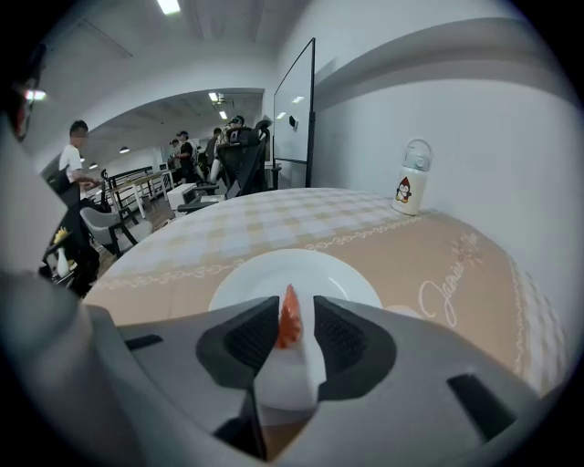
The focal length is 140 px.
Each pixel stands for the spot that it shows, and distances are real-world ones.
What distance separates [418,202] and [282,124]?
140.9 centimetres

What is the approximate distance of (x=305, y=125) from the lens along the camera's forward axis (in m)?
0.761

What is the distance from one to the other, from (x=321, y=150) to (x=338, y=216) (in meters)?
1.164

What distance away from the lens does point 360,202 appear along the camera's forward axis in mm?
394

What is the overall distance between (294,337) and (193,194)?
227.6 cm

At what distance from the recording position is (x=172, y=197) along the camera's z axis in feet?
4.719

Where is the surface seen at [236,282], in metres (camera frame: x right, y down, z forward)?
(-0.055, 0.052, 0.128)

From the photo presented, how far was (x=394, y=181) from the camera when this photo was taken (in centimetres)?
59.5

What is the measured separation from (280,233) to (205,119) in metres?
6.161

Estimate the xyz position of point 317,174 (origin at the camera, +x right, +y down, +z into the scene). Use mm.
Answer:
(257, -580, 1362)

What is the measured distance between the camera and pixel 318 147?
4.058 feet

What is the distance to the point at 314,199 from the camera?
405 mm

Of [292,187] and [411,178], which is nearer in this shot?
[411,178]

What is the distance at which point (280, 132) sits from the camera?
4.230 feet

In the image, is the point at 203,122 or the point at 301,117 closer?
the point at 301,117

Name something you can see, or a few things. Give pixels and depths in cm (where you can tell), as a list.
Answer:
- plate (245,281): 13.3 cm
- shrimp (288,322)

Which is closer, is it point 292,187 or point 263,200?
point 263,200

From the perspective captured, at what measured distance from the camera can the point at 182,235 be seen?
0.703 feet
